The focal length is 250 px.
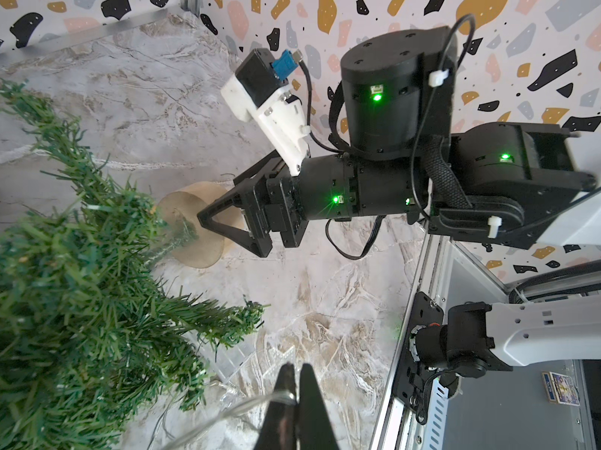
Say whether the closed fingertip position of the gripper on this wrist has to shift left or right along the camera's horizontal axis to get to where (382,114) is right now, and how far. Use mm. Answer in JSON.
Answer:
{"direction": "right", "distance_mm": 51}

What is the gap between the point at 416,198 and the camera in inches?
7.39

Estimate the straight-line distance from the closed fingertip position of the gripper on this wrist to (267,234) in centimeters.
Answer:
14.2

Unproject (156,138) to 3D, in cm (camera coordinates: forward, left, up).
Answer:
(40.1, 22.6, 12.7)

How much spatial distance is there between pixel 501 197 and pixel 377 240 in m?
0.362

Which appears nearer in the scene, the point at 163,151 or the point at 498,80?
the point at 163,151

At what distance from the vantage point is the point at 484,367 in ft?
1.119

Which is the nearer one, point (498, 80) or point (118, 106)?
point (118, 106)

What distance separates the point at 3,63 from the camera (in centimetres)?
35.5

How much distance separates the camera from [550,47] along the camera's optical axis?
385 millimetres

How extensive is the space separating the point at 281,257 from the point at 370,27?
0.422 metres

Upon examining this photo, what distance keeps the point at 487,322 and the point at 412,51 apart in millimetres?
353

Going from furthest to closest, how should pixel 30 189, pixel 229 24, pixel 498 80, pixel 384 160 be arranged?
pixel 229 24 → pixel 498 80 → pixel 30 189 → pixel 384 160

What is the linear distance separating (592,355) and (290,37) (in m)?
0.663

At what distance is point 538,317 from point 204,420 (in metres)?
0.415

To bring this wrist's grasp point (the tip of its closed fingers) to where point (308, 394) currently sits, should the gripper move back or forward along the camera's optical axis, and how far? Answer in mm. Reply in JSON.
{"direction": "back", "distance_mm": 21}

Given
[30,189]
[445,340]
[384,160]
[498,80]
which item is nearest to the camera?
[384,160]

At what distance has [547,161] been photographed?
0.582 feet

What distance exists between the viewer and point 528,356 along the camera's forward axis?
30.2 cm

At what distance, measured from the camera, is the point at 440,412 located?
429 millimetres

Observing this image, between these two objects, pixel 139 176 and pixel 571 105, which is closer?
pixel 139 176

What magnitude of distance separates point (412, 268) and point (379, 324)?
0.158m

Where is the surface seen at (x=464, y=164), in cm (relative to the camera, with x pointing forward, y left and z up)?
(18.5, -11.9, 4.1)

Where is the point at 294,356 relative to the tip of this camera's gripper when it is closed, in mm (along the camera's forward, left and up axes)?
(265, 8, -124)

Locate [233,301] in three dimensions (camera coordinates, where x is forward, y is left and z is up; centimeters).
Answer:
(35.1, 9.5, -10.1)

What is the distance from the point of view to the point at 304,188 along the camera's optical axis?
0.222 meters

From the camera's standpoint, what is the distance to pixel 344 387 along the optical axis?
0.373m
